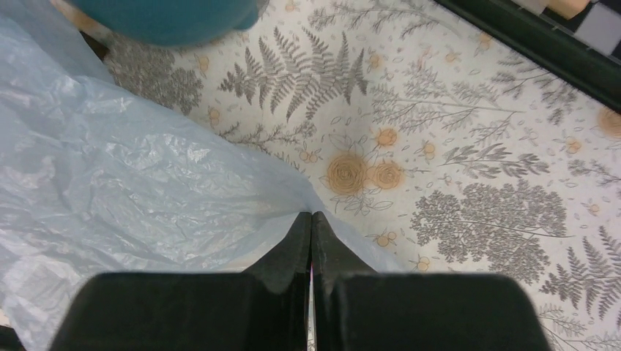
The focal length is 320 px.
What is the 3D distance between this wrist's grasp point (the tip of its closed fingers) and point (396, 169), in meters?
0.198

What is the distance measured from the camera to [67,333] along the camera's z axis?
0.101ft

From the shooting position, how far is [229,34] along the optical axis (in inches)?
13.31

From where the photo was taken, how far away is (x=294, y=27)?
0.335 metres

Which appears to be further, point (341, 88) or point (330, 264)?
point (341, 88)

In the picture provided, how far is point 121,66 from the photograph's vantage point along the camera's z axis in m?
0.342

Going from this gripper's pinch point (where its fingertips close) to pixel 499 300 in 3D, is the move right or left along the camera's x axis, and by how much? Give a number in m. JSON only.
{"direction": "right", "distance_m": 0.019}

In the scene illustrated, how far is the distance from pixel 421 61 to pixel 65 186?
0.332 metres

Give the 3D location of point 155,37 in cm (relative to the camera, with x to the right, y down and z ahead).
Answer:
(-14.6, -13.1, 29.1)

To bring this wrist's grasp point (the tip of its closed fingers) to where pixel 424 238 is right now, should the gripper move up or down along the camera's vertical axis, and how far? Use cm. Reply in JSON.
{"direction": "down", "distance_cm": 4.2}

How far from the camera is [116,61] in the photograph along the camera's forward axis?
1.125 feet

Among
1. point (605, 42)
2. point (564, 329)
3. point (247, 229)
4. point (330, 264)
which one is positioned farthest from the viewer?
point (564, 329)

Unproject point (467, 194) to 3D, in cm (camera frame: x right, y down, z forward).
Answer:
(15.7, 1.5, 32.2)

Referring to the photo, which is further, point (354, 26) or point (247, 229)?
point (354, 26)

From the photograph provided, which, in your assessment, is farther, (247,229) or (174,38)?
(174,38)

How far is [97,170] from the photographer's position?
8.64 inches

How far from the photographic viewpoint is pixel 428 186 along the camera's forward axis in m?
0.324

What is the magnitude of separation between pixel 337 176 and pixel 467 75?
17.0 centimetres

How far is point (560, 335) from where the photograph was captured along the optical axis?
313mm

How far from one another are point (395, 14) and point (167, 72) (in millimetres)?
251

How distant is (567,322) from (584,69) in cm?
24.8

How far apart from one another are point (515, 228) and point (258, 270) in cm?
32.5

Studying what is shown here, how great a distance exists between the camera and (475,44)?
1.069 feet

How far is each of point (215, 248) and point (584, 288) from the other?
1.171 feet

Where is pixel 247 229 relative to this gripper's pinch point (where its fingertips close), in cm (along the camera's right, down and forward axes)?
(-4.7, 1.8, 7.9)

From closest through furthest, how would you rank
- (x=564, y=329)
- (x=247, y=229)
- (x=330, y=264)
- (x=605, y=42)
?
(x=330, y=264), (x=247, y=229), (x=605, y=42), (x=564, y=329)

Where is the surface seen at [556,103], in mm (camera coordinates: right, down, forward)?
(248, -77, 320)
